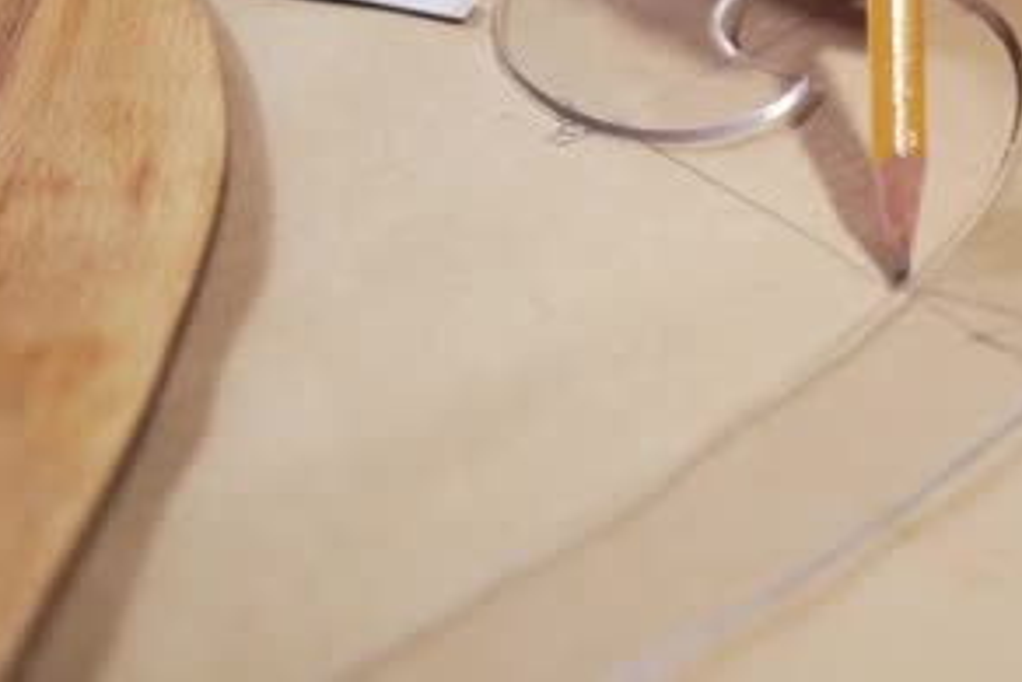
(1) Find the depth of the sharpened pencil tip.
Solution: 37.7 cm.
(2) Give me the range from the camera to the spot at (743, 89).
Solution: 40.9 cm.
(3) What is the Euclidean distance between the spot at (694, 246) and the sharpened pencil tip at (901, 211)?
Solution: 3.0 cm.
(4) Report the depth value at the spot at (75, 190).
Solution: 38.7 cm.
(5) Distance of the spot at (890, 445) from the lens?
Solution: 35.4 cm.
(6) How far into the scene is the spot at (694, 246), counting from the camera?
Solution: 38.3 cm.
